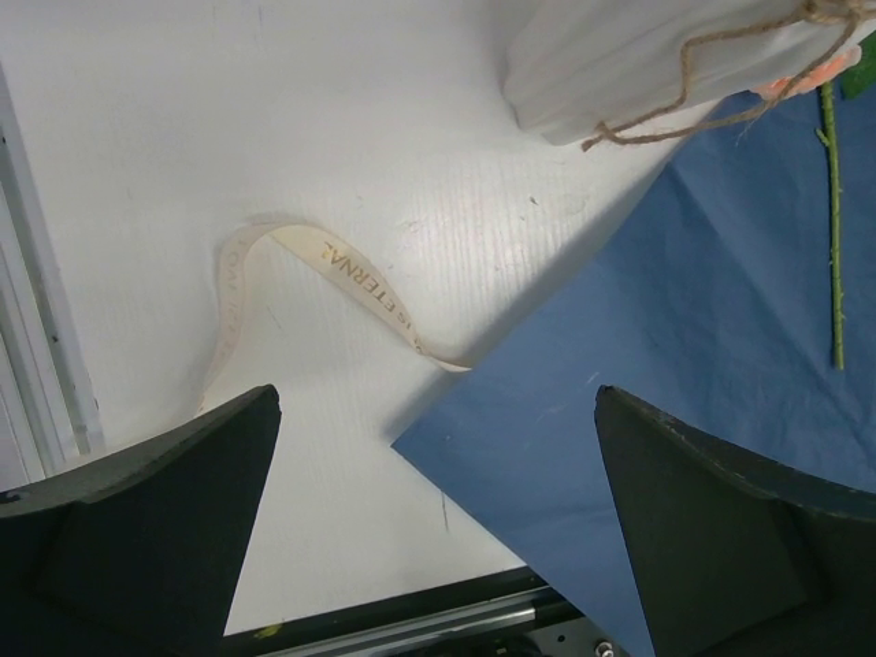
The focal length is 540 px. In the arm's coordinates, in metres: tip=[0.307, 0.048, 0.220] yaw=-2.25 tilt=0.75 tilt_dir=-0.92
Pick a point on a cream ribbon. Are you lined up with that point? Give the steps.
Cream ribbon: pixel (320, 249)
Going straight down, the gripper lands at: (371, 314)
Error right in the picture ≈ -0.030 m
Error up in the picture ≈ 0.042 m
Picture right, in the arm's axes = (cos(yaw), sin(yaw)) = (cos(-2.25), sin(-2.25)) = (-0.628, -0.778)
Picture up, in the arm's axes = (-sin(yaw), cos(yaw)) = (0.778, -0.628)
Move = error right × picture right + error up × picture up = -0.030 × (-0.628, -0.778) + 0.042 × (0.778, -0.628) = (0.052, -0.003) m
Target = tip + move = (0.307, 0.048) + (0.052, -0.003) = (0.359, 0.045) m
Distance to move = √(0.052² + (-0.003)²) = 0.052 m
Lined up (within 0.02 m)? 0.052 ≥ 0.02, so no
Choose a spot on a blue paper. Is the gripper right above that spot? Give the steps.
Blue paper: pixel (698, 314)
Going straight down, the gripper lands at: (371, 314)
Error right in the picture ≈ 0.236 m
Error up in the picture ≈ -0.006 m
Picture right, in the arm's axes = (cos(yaw), sin(yaw)) = (cos(-2.25), sin(-2.25)) = (-0.628, -0.778)
Picture up, in the arm's axes = (-sin(yaw), cos(yaw)) = (0.778, -0.628)
Move = error right × picture right + error up × picture up = 0.236 × (-0.628, -0.778) + (-0.006) × (0.778, -0.628) = (-0.153, -0.180) m
Target = tip + move = (0.307, 0.048) + (-0.153, -0.180) = (0.154, -0.132) m
Distance to move = √((-0.153)² + (-0.180)²) = 0.236 m
Lined up (within 0.02 m)? 0.236 ≥ 0.02, so no
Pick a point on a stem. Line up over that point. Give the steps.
Stem: pixel (831, 144)
Going straight down, the gripper lands at: (371, 314)
Error right in the picture ≈ 0.332 m
Error up in the picture ≈ 0.115 m
Picture right, in the arm's axes = (cos(yaw), sin(yaw)) = (cos(-2.25), sin(-2.25)) = (-0.628, -0.778)
Picture up, in the arm's axes = (-sin(yaw), cos(yaw)) = (0.778, -0.628)
Move = error right × picture right + error up × picture up = 0.332 × (-0.628, -0.778) + 0.115 × (0.778, -0.628) = (-0.119, -0.331) m
Target = tip + move = (0.307, 0.048) + (-0.119, -0.331) = (0.188, -0.283) m
Distance to move = √((-0.119)² + (-0.331)²) = 0.352 m
Lined up before moving (within 0.02 m)? 0.352 ≥ 0.02, so no
